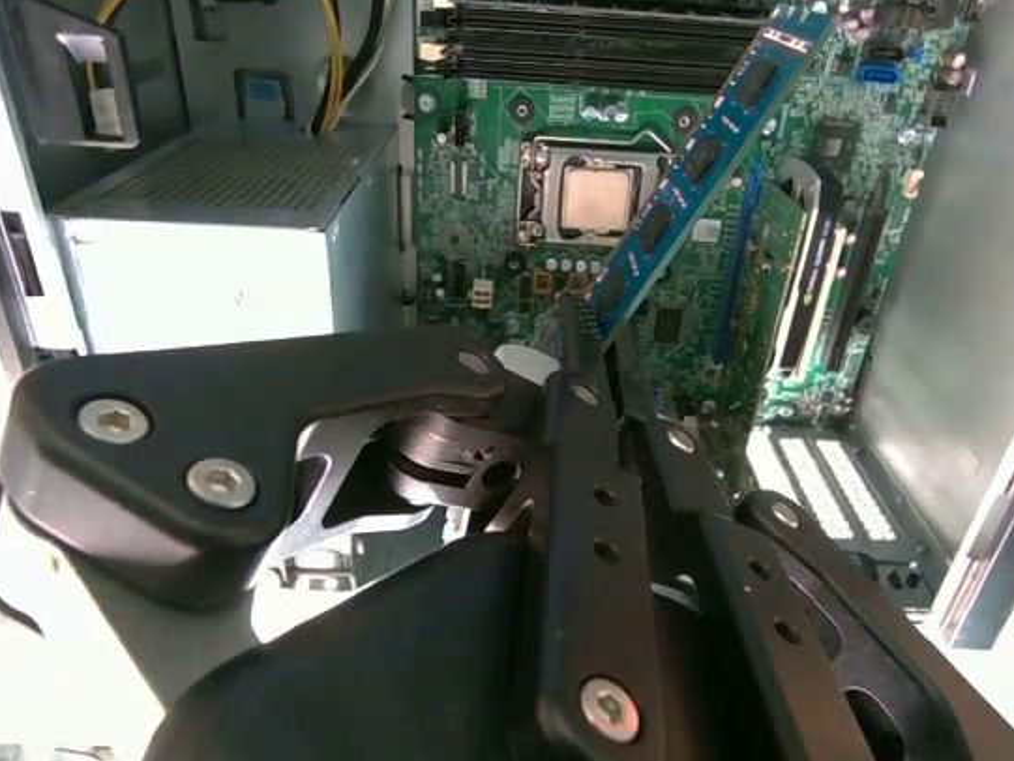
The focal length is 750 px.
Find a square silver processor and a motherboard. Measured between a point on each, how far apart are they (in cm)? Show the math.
Square silver processor: pixel (581, 186), depth ~ 35.2 cm
Motherboard: pixel (568, 68), depth ~ 32.6 cm
Difference across the image ~ 4.6 cm
Depth difference = 35.2 - 32.6 = 2.6 cm
Total distance = sqrt(difference across the image**2 + depth difference**2) = sqrt(4.6**2 + 2.6**2) = 5.3 cm
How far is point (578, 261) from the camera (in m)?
0.372
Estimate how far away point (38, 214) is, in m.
0.210
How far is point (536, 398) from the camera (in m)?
0.130
